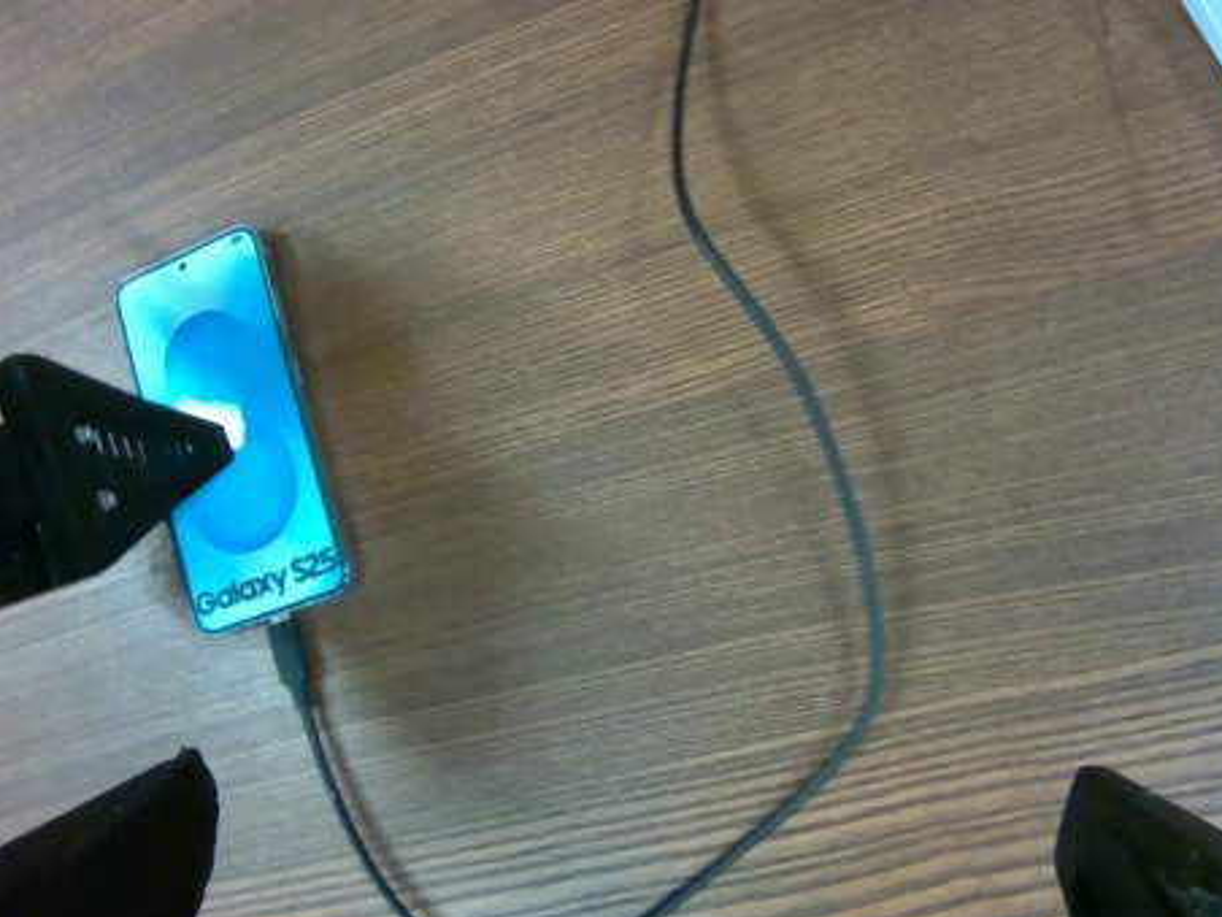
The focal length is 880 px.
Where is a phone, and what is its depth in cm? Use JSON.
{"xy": [263, 563], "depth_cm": 32.5}
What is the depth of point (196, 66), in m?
0.354
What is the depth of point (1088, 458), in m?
0.272
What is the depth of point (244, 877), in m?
0.331
